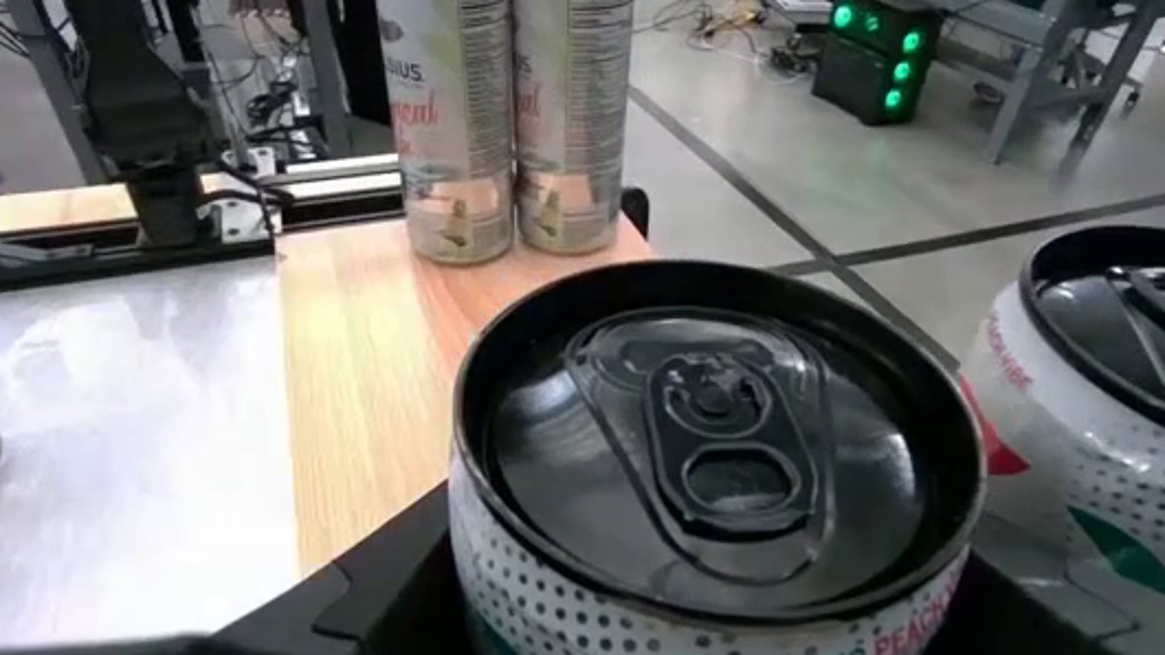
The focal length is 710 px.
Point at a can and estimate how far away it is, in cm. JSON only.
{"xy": [445, 36], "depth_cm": 29.7}
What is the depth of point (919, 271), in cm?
222.5
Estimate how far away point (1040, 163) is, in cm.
291.6
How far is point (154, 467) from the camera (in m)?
0.46
